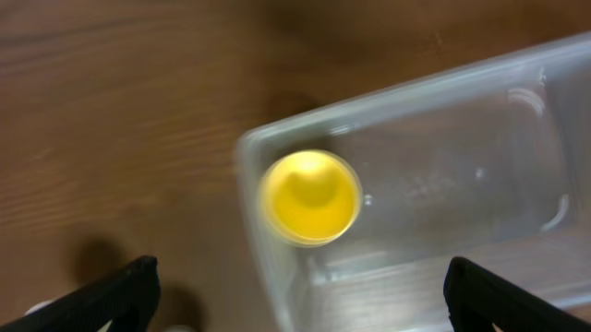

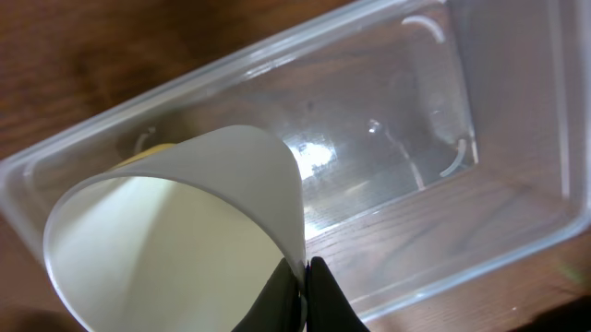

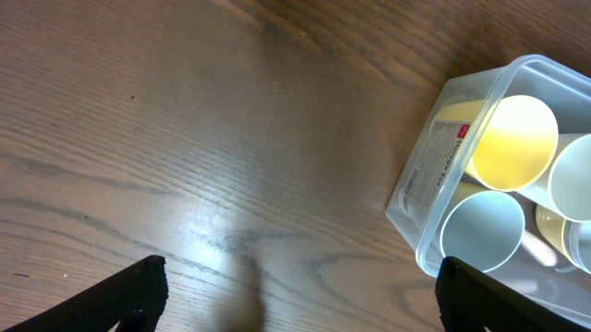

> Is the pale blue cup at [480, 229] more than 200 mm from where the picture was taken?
yep
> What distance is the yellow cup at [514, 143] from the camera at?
253 mm
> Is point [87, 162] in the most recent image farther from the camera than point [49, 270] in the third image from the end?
nope
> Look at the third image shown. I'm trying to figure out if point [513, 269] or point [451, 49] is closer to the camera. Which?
point [451, 49]
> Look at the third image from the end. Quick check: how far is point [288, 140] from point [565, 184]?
293 mm
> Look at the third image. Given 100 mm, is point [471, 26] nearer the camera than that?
nope
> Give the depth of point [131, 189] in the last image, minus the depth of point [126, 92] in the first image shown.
-53 mm
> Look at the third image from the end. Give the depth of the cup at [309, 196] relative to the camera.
270 mm
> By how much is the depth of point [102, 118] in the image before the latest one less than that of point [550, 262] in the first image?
79 mm
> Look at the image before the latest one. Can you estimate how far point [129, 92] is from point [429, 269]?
332 mm
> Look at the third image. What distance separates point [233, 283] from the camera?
332 mm
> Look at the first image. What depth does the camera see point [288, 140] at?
333 mm
